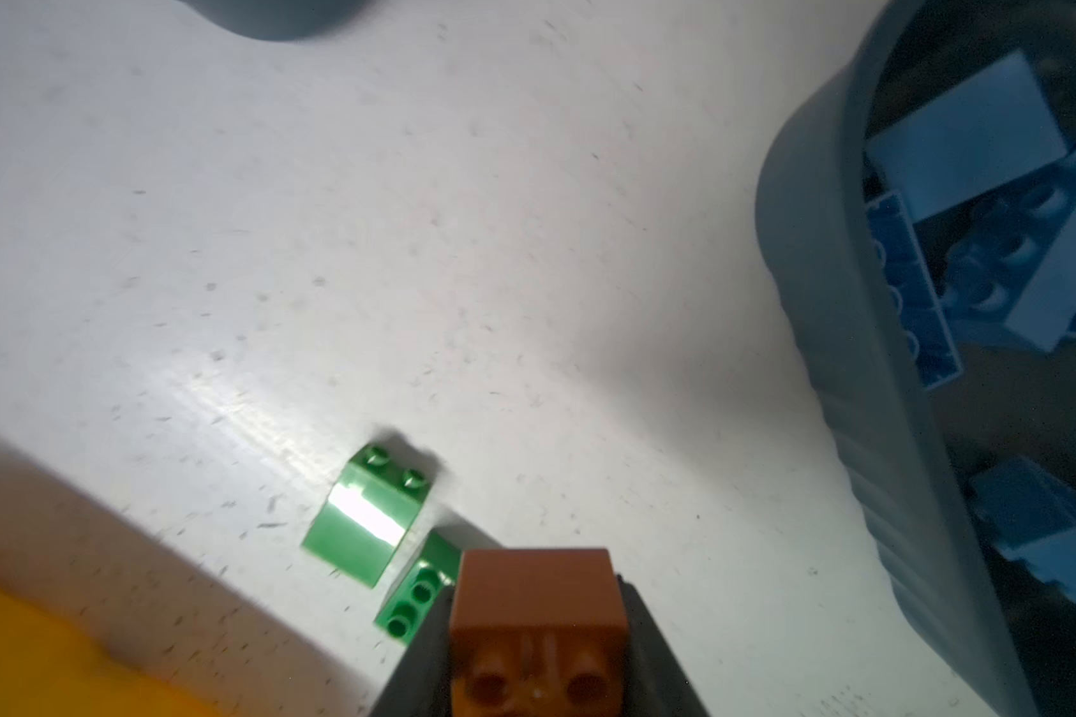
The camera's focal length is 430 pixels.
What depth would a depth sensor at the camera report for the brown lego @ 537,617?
3.0 inches
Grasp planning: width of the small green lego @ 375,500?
1.2 inches
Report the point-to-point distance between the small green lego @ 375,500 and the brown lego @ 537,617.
4.0 inches
